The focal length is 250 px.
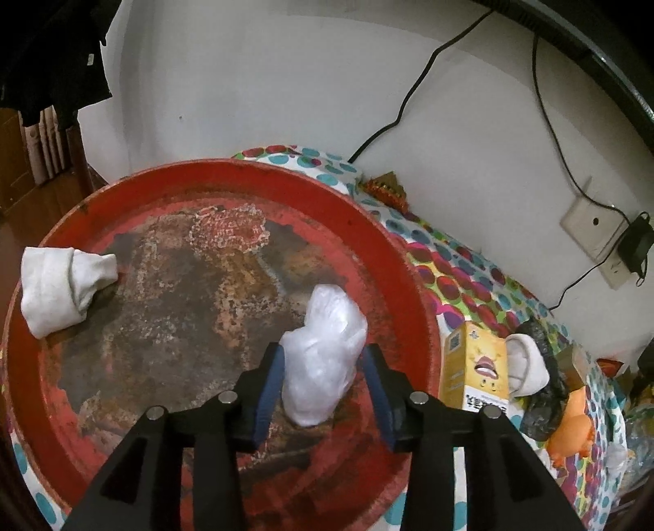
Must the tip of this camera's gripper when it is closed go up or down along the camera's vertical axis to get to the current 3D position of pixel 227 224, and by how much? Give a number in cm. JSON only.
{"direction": "up", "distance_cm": 9.2}

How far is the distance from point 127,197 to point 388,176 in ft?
1.033

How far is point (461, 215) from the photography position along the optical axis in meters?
0.292

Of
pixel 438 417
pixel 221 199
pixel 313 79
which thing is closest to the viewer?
pixel 438 417

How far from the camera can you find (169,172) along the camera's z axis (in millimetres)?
207

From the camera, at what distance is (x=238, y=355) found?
149mm

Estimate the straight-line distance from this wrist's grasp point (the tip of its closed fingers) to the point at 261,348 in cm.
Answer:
4.9

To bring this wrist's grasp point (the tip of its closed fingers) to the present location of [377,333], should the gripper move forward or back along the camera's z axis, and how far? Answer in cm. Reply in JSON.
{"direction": "forward", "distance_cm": 5.5}

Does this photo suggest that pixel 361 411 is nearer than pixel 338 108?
Yes

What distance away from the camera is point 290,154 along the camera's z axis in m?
0.288

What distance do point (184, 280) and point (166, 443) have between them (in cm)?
14.3

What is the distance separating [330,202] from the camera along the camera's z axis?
232 millimetres

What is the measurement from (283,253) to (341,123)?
0.222 m

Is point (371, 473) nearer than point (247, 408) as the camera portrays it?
No

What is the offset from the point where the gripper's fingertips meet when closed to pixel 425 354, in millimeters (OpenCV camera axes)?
(63, 8, 13)

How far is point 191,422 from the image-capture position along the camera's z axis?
0.065 m

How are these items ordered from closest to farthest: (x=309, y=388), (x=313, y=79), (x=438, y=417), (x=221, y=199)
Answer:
(x=438, y=417)
(x=309, y=388)
(x=221, y=199)
(x=313, y=79)

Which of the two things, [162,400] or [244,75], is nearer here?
[162,400]

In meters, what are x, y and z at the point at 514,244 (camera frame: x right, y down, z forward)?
(0.262, -0.052, 0.266)

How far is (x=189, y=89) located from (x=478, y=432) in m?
0.656

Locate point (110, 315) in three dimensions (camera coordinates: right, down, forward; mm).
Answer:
(-155, 24, 135)

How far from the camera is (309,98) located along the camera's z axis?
294 mm

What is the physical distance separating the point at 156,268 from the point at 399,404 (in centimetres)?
19.4

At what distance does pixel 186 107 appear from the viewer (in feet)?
1.321

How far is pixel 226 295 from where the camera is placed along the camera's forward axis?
17.5 cm

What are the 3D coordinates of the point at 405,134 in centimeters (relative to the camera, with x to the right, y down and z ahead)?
(10.6, -18.9, 26.7)

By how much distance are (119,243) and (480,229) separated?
0.418 metres
